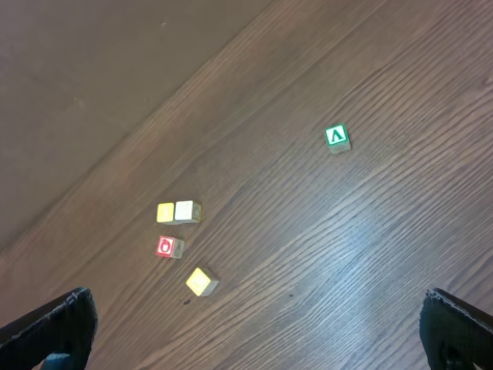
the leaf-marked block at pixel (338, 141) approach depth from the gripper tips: 380mm
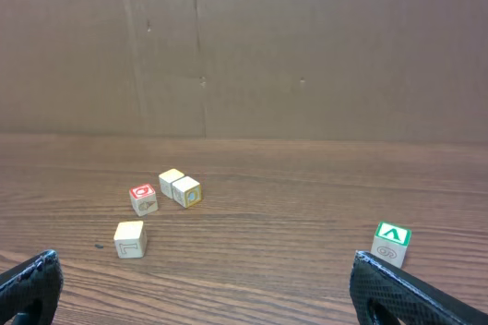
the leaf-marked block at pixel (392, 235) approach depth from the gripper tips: 175mm
